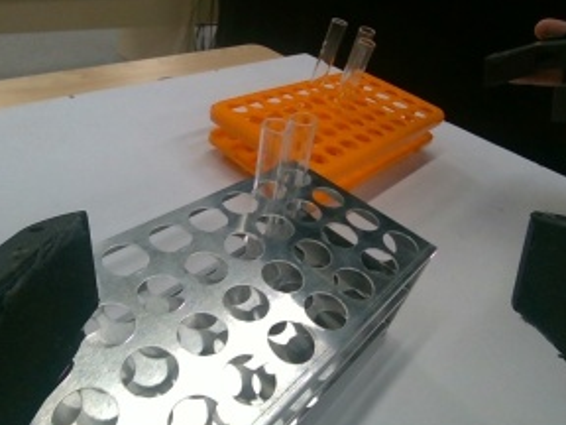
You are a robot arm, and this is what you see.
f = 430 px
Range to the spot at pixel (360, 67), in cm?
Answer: I'd estimate 41.5 cm.
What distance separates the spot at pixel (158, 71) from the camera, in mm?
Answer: The camera is 559 mm from the spot at pixel (158, 71).
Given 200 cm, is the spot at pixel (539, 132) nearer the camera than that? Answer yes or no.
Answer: yes
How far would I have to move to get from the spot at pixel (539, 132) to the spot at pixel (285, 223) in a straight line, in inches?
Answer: Around 40.2 in, point to point.
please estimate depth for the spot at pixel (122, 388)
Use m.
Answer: 0.130 m or so.
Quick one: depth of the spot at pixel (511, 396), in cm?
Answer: About 25.7 cm.
